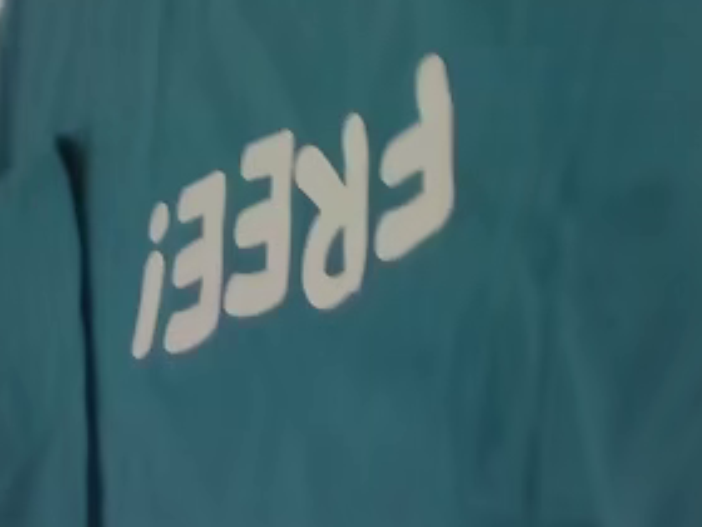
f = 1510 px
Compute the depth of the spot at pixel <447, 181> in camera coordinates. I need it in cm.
I'd say 36.4 centimetres.

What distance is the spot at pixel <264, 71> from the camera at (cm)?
Around 45.7 centimetres.

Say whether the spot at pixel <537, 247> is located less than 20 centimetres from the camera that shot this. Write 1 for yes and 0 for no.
0

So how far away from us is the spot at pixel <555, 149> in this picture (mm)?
Around 331 millimetres.

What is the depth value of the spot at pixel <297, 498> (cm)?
Roughly 39.2 centimetres.

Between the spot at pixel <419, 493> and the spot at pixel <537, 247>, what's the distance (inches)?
I get 2.5 inches.

